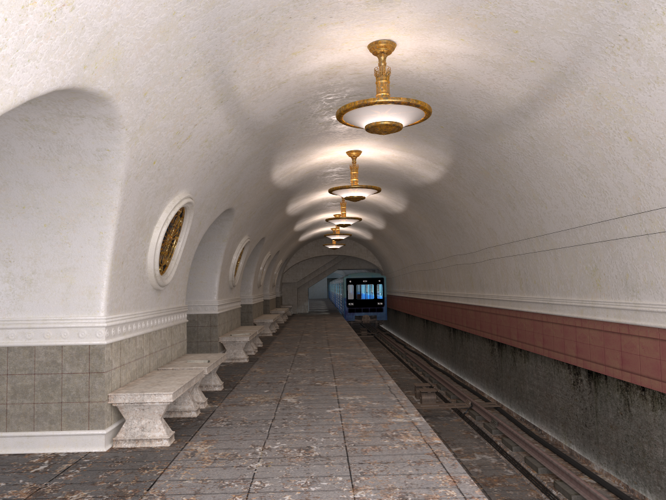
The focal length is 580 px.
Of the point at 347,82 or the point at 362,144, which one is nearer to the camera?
the point at 347,82

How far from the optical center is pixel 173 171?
20.5 feet

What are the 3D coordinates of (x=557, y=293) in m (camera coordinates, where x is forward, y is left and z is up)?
(8.63, -3.36, -0.65)

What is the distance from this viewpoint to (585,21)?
476cm

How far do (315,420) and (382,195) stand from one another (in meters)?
9.75

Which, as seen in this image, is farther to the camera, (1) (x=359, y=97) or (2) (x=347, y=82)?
(1) (x=359, y=97)

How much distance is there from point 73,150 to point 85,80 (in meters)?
1.25

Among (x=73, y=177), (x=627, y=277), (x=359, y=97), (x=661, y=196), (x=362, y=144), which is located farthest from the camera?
(x=362, y=144)

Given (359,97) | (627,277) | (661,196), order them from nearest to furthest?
(661,196)
(627,277)
(359,97)

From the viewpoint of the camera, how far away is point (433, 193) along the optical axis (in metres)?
12.4

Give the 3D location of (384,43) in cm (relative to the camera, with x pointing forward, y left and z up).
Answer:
(598, -54, 214)

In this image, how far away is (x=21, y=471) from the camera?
4.76m

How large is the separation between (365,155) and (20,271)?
7168 millimetres

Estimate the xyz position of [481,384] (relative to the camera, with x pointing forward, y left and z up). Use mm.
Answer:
(13196, -3400, -3073)

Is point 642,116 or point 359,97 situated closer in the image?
point 642,116

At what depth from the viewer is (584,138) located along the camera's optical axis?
6277 millimetres

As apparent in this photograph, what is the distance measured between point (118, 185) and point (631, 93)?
15.2 ft

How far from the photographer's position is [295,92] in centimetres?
696

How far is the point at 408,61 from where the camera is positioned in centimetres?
654

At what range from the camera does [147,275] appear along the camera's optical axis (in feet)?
21.7

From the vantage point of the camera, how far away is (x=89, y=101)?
4205 millimetres

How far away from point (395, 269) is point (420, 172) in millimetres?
14339

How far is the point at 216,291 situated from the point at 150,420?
236 inches
